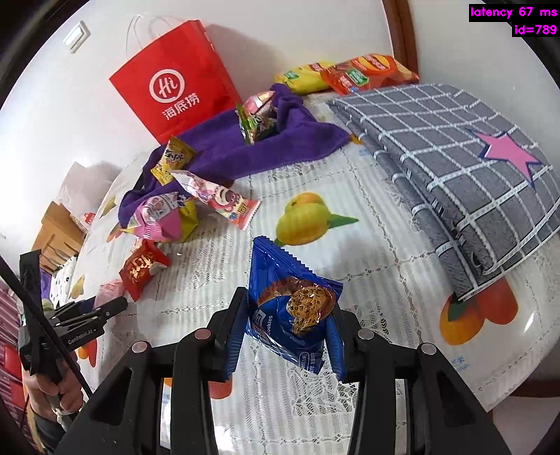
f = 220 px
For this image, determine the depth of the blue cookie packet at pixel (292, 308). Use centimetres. 9.7 centimeters
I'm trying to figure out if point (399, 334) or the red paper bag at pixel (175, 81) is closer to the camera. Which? point (399, 334)
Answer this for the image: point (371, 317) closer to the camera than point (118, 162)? yep
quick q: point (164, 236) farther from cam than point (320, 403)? yep
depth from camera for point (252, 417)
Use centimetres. 12.1 centimeters
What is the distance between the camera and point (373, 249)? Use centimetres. 16.7 centimeters
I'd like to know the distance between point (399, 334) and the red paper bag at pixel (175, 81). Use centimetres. 55.1 centimeters
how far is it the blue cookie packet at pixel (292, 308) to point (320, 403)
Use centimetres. 8.7 centimeters
